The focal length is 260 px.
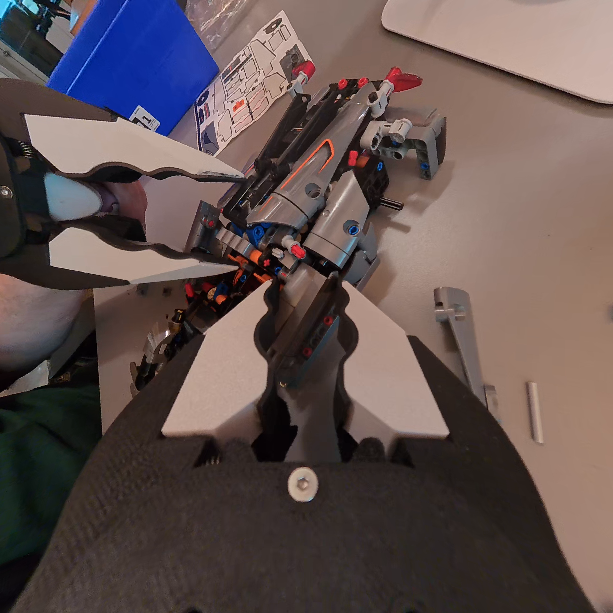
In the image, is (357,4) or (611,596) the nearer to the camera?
(611,596)

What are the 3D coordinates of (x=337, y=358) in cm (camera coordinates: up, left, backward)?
(-3.2, -1.9, -16.1)

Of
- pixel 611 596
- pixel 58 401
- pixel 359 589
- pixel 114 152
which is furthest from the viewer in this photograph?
pixel 58 401

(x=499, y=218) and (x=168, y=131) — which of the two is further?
(x=168, y=131)

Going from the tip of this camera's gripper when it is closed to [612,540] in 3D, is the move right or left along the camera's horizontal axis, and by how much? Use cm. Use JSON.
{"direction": "right", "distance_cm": 10.8}

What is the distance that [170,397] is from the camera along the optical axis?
0.231 feet

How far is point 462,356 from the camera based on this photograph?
0.369 feet

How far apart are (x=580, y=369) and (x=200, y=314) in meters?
0.20

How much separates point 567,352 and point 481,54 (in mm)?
188

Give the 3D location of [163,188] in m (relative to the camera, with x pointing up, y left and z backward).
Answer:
(0.157, 0.191, -0.344)

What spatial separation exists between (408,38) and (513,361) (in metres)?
0.25

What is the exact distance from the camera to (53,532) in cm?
19.5

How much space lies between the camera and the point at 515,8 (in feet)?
0.53

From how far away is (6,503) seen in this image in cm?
18.9

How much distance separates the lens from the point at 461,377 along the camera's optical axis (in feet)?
0.42

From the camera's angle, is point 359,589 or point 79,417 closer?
point 359,589

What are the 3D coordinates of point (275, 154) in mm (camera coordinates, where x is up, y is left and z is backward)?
(92, 19, -156)

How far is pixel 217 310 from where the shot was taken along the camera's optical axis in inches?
6.90

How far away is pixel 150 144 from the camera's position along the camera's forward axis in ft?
0.44

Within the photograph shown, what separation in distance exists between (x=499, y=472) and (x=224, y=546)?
5.7 centimetres

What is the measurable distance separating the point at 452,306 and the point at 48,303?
0.37 meters

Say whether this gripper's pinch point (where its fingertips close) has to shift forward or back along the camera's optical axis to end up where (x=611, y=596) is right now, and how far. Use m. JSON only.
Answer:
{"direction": "back", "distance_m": 0.064}

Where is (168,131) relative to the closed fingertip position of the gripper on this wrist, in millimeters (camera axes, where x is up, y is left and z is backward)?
(243, 204, -226)

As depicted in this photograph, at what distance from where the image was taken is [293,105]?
0.503 feet

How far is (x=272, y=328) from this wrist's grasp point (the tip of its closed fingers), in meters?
0.05

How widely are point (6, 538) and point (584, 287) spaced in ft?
1.24

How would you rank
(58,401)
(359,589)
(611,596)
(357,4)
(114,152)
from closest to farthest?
(359,589), (611,596), (114,152), (357,4), (58,401)
